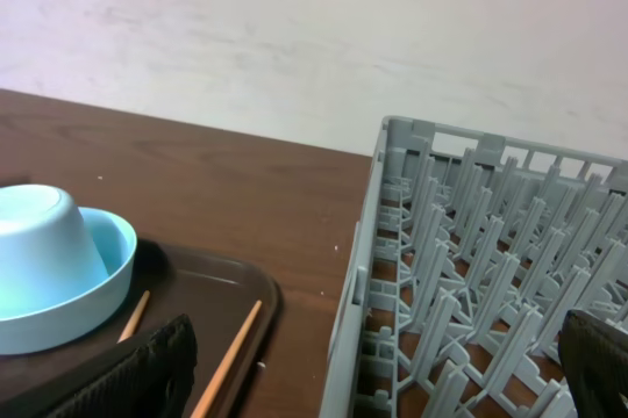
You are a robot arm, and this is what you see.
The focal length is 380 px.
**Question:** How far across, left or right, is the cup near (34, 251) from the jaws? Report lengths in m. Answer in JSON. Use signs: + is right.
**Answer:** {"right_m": -0.202}

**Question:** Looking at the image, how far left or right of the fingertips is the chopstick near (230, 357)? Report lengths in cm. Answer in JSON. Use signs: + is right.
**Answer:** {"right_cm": -9.7}

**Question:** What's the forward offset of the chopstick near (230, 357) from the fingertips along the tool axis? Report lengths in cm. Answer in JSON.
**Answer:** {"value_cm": 12.2}

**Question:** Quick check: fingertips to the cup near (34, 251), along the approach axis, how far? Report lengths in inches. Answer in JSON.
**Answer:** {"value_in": 4.7}

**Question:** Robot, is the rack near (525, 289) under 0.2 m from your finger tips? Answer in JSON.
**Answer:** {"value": false}

